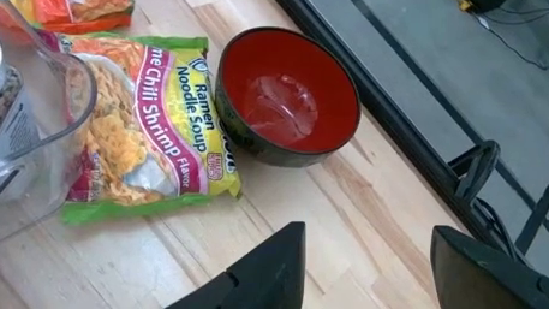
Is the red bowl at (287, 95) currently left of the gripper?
yes

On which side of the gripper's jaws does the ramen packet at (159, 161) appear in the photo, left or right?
left

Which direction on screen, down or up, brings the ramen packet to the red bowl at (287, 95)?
up

